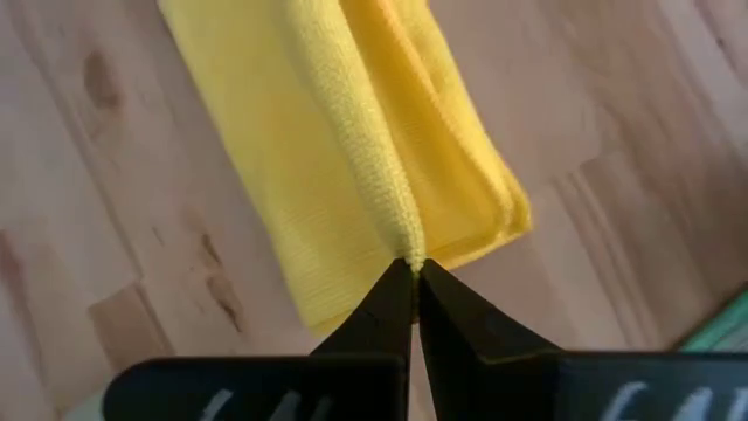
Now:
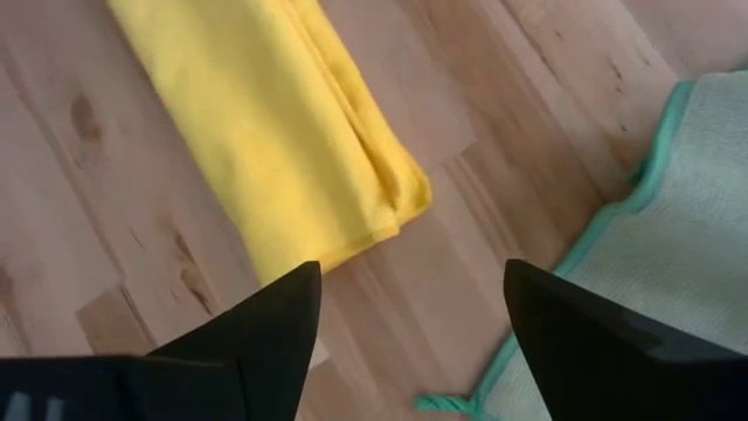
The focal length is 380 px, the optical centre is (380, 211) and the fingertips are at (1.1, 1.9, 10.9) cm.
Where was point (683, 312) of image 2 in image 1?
out of view
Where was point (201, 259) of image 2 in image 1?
[231, 266]
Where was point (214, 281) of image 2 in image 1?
[245, 294]
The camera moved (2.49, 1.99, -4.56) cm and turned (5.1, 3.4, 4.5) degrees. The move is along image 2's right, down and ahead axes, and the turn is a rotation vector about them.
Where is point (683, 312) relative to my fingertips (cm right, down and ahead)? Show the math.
In image 1: out of view, so can't triangulate
Depth by eye ≈ 17.7 cm
Right of the camera ≈ 14.3 cm
Down from the camera ≈ 4.8 cm
Offset = (right, down, depth) - fingertips = (14.3, 4.8, 17.7) - (1.1, 1.9, 10.9) = (13.2, 2.9, 6.8) cm
If I closed now, would that point be between the fingertips? no
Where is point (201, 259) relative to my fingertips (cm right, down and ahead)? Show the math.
In image 1: (231, 266)
Lens distortion: small
Without the rotation = (231, 266) rotated by (-5.1, -3.4, -4.5) degrees = (208, 316)
Disparity in y = 316 - 259 = 57 px
Pixels from centre = 316 - 211 = 105 px
Depth = (focal length · move down - pixels from centre · move ahead) / disparity = (380 · 1.99 - 105 · (-4.56)) / 57 = (756.2 - (-478.8)) / 57 = 1235 / 57 = 21.7 cm
Right of the camera = (x - centre x) · depth / focal length = (201 - 380) · 21.7 / 380 = -10.2 cm
Down from the camera = (y - centre y) · depth / focal length = (259 - 211) · 21.7 / 380 = 2.7 cm
Offset = (right, down, depth) - fingertips = (-10.2, 2.7, 21.7) - (1.1, 1.9, 10.9) = (-11.3, 0.8, 10.8) cm
If I closed now, would that point be between the fingertips? no
